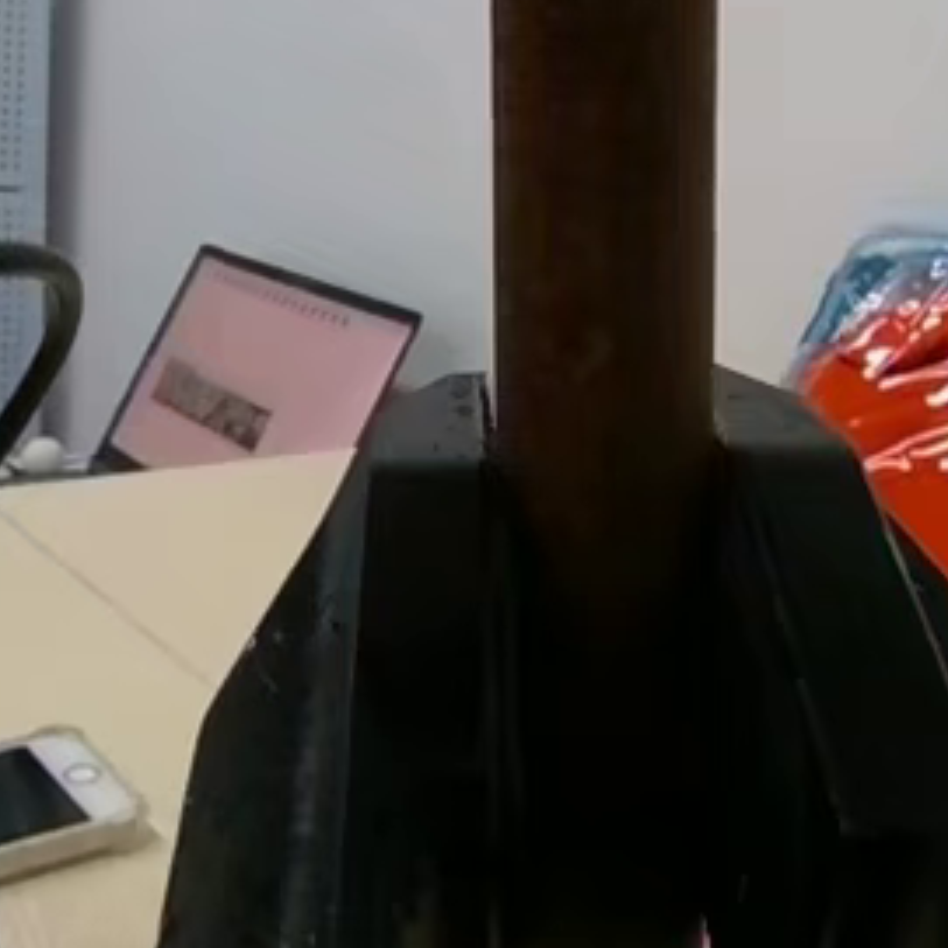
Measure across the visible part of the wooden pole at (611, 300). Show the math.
Physical size ≈ 1.2 cm
Edges: (498, 300), (711, 300)
Size in pixels = 711 − 498 = 213 px
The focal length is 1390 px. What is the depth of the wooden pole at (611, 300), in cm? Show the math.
Distance = focal length × physical size / size in pixels = 1390 × 1.2 / 213 = 7.8 cm
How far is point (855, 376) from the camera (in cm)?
66.5
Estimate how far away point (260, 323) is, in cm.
112.6
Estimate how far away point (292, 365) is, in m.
1.073
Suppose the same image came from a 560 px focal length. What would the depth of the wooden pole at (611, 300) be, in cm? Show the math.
Distance = focal length × physical size / size in pixels = 560 × 1.2 / 213 = 3.2 cm
